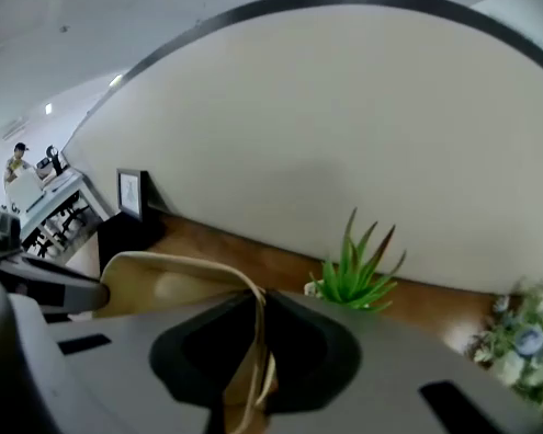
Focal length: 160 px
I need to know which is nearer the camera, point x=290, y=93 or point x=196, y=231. Going with point x=290, y=93.
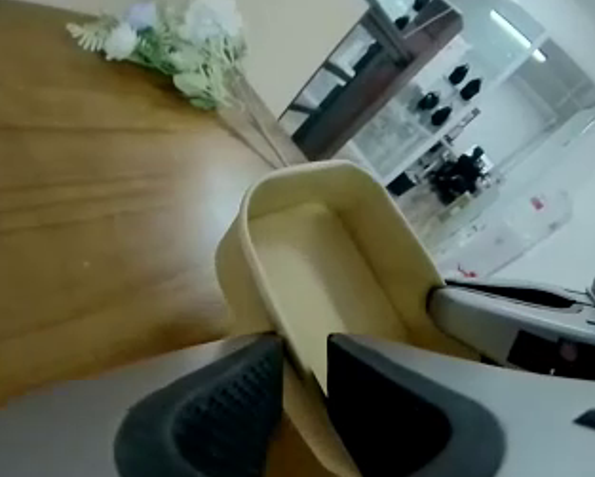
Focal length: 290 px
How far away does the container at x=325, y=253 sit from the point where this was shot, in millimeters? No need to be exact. Maybe 165 millimetres.
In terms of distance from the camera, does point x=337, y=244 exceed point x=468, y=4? nope
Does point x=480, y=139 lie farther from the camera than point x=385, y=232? yep
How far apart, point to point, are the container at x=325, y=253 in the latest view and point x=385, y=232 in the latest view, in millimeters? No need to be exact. Just about 37 millimetres.
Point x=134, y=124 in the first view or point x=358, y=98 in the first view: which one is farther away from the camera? point x=134, y=124 in the first view
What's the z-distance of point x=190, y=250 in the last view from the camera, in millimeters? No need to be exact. Its depth is about 204 millimetres.
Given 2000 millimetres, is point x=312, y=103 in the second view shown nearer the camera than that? yep
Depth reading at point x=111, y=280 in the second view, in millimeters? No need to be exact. Around 154 millimetres.
